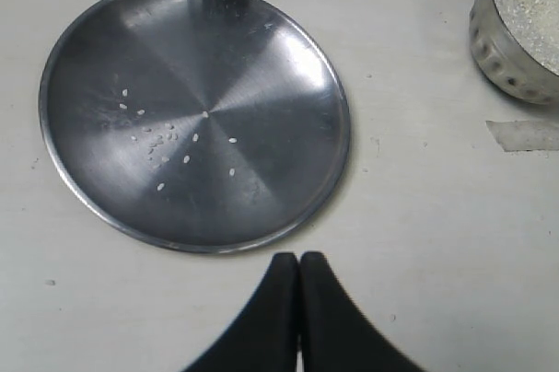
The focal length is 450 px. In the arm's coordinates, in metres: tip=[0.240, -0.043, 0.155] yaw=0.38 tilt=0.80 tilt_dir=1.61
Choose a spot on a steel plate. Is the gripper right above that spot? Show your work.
Steel plate: at (195, 115)
Going straight down, the gripper lands at: (204, 321)
Gap right in the picture ≈ -0.015 m
Gap up in the picture ≈ 0.132 m
Picture right, in the arm's axes = (cos(yaw), sin(yaw)) = (cos(0.38), sin(0.38)) = (0.929, 0.371)
Picture up, in the arm's axes = (-sin(yaw), cos(yaw)) = (-0.371, 0.929)
Move = gap right × picture right + gap up × picture up = -0.015 × (0.929, 0.371) + 0.132 × (-0.371, 0.929) = (-0.063, 0.117) m
Target = tip + move = (0.240, -0.043) + (-0.063, 0.117) = (0.177, 0.074) m
Distance to move = √((-0.063)² + 0.117²) = 0.133 m
Lined up (within 0.02 m)? 0.133 ≥ 0.02, so no
